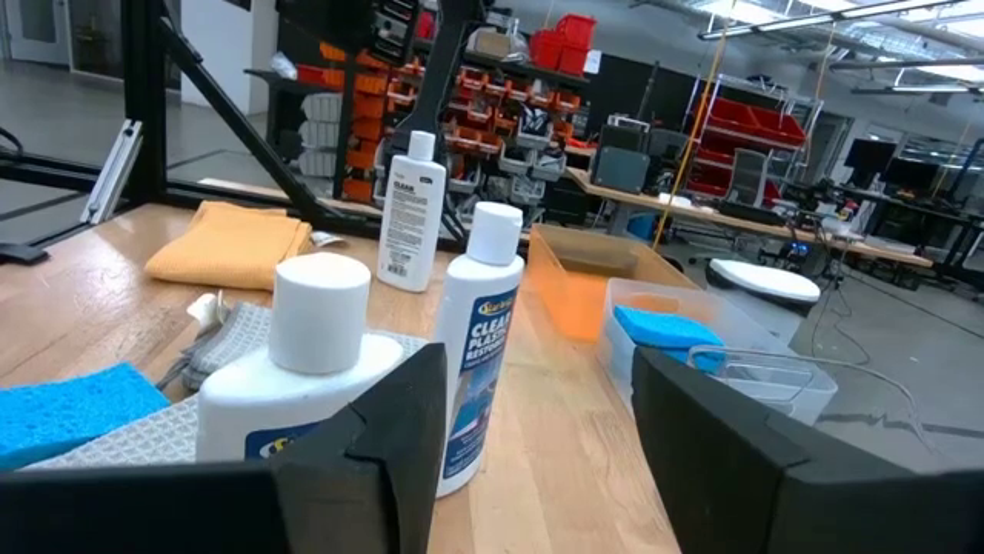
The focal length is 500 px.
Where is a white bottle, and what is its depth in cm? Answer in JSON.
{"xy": [418, 176], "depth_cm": 54.2}
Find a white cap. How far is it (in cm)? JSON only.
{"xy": [497, 220], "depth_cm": 25.6}
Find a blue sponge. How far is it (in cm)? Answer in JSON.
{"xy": [56, 414], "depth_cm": 27.7}
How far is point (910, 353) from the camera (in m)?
3.460
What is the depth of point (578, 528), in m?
0.303
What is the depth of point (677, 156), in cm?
260.6
